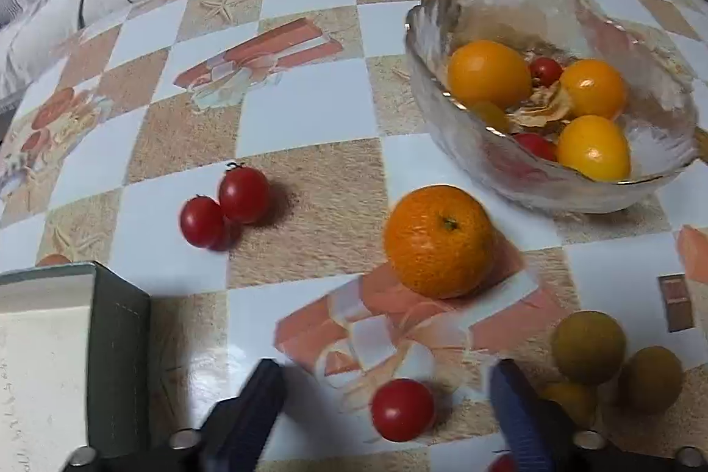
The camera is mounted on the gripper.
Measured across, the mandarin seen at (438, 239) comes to 1.3 inches.
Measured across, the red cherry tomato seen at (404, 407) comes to 0.8 inches.
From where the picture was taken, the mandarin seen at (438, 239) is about 4.3 inches away.
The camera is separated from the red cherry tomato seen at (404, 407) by 4.1 inches.
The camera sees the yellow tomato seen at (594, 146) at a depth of 4.7 inches.
